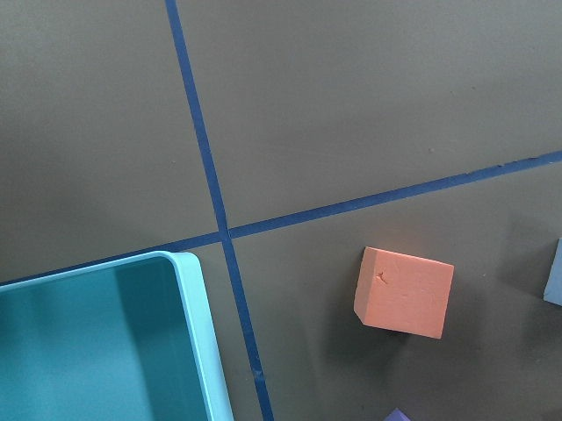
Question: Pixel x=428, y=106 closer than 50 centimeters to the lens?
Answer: Yes

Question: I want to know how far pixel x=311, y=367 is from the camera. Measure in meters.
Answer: About 0.382 meters

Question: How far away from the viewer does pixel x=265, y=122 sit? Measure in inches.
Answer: About 15.2 inches

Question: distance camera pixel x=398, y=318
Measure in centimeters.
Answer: About 32.2 centimeters

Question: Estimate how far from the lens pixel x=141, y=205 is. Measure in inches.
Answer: About 15.2 inches

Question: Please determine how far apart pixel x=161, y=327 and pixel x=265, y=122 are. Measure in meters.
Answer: About 0.216 meters

